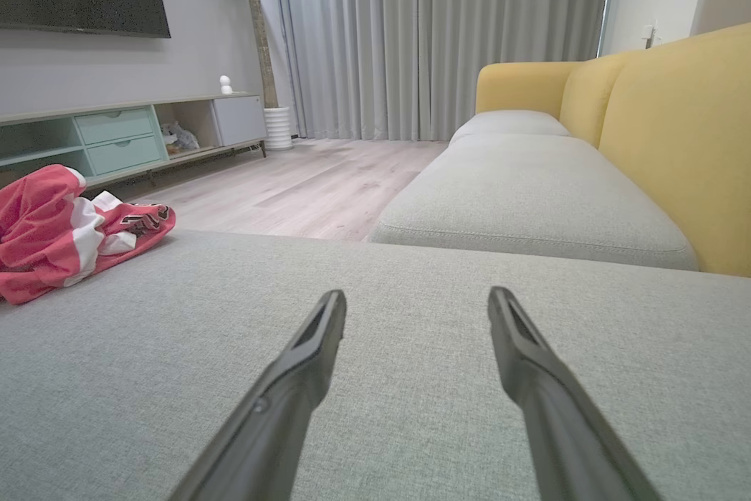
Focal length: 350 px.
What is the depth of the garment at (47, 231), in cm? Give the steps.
Physical size: about 12.3 cm
Opposite edges: (23, 177), (72, 284)
Size in pixels = sqrt((72 - 23)^2 + (284 - 177)^2) = 118 px
Distance = focal length * physical size / size in pixels = 350 * 12.3 / 118 = 36.5 cm
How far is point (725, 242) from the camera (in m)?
0.527
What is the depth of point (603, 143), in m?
1.344
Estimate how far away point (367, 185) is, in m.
2.133
